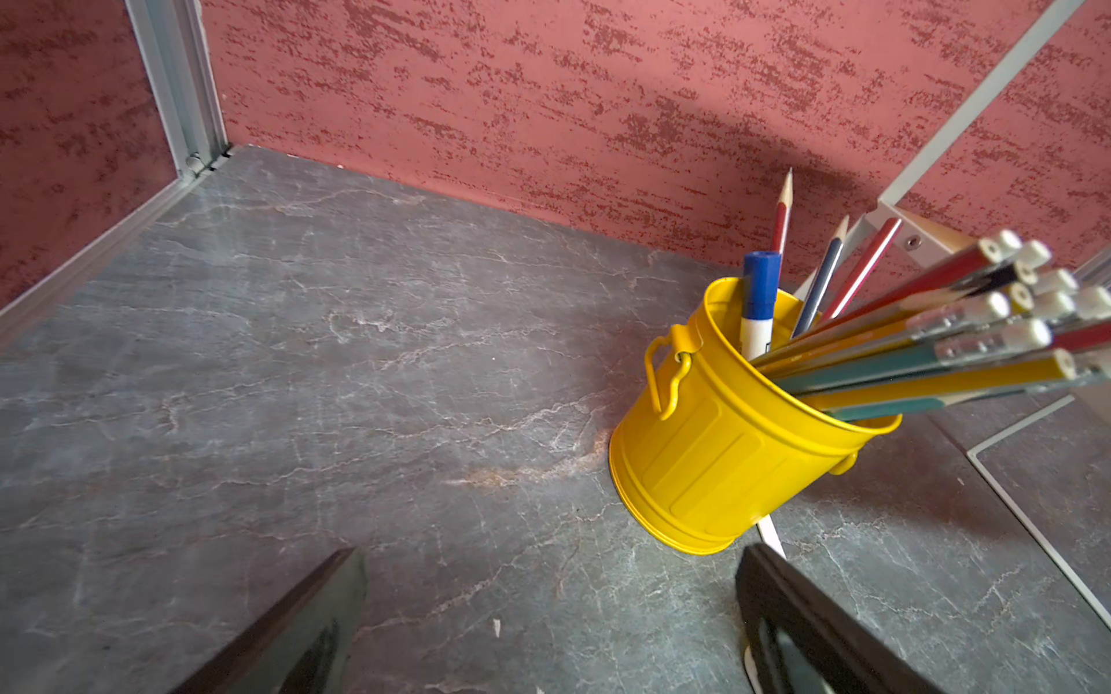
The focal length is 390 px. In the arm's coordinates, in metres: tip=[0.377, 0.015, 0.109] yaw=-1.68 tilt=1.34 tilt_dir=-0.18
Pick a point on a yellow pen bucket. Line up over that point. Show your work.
Yellow pen bucket: at (710, 458)
Spot straight below the gripper: (478, 669)
Gap right in the picture ≈ 0.086 m
Gap up in the picture ≈ 0.066 m
Picture right, in the arm's axes = (cos(yaw), sin(yaw)) = (cos(-1.68), sin(-1.68)) = (-0.109, -0.994)
Picture up, in the arm's axes = (-sin(yaw), cos(yaw)) = (0.994, -0.109)
Move = gap right × picture right + gap up × picture up = 0.086 × (-0.109, -0.994) + 0.066 × (0.994, -0.109) = (0.056, -0.093) m
New position = tip + move = (0.377, 0.015) + (0.056, -0.093) = (0.433, -0.078) m
Distance to move = √(0.056² + (-0.093)²) = 0.109 m
Already lined up (within 0.02 m)? 0.109 ≥ 0.02, so no
